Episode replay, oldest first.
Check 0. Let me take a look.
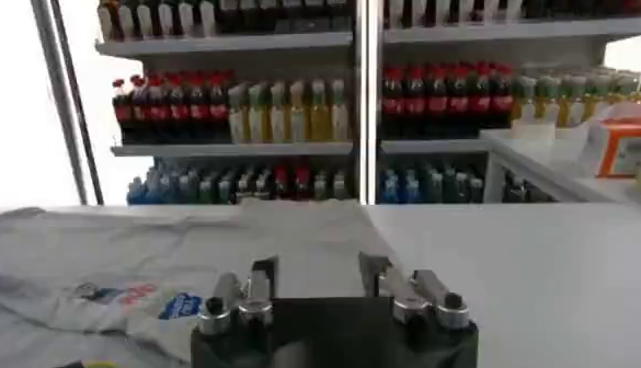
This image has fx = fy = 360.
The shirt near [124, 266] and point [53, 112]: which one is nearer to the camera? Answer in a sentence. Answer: Comparing the shirt near [124, 266] with point [53, 112], the nearer to the camera is the shirt near [124, 266].
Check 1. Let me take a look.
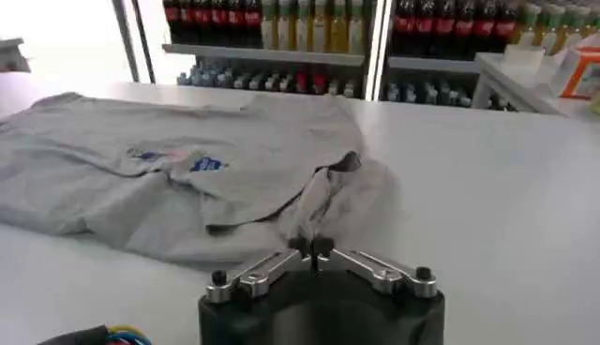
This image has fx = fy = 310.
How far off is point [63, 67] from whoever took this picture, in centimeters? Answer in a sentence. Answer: Point [63, 67] lies at roughly 231.0 cm from the camera.
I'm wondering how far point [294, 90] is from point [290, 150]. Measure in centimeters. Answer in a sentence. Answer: The real-world distance between point [290, 150] and point [294, 90] is approximately 103.9 cm.
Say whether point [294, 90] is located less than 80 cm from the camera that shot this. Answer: no
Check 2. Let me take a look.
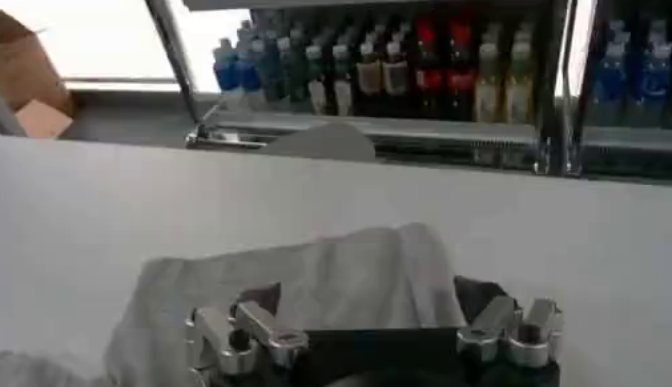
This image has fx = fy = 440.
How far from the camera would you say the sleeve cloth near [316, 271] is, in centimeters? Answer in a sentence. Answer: In this image, the depth of the sleeve cloth near [316, 271] is roughly 25.1 cm.
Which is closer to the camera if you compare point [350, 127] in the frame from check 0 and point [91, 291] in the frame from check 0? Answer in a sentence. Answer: Weighing point [350, 127] in the frame from check 0 against point [91, 291] in the frame from check 0 for camera distance, the nearer is point [91, 291] in the frame from check 0.
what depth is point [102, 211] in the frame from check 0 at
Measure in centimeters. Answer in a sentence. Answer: Measured from the camera, point [102, 211] in the frame from check 0 is 54.6 cm away.
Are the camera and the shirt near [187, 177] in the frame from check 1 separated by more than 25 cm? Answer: yes
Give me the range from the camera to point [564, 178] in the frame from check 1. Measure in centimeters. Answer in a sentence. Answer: The depth at point [564, 178] in the frame from check 1 is 38.3 cm.
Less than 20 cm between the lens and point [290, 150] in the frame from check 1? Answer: no
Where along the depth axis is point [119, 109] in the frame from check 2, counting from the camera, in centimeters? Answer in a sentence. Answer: In camera coordinates, point [119, 109] in the frame from check 2 has a depth of 253.2 cm.
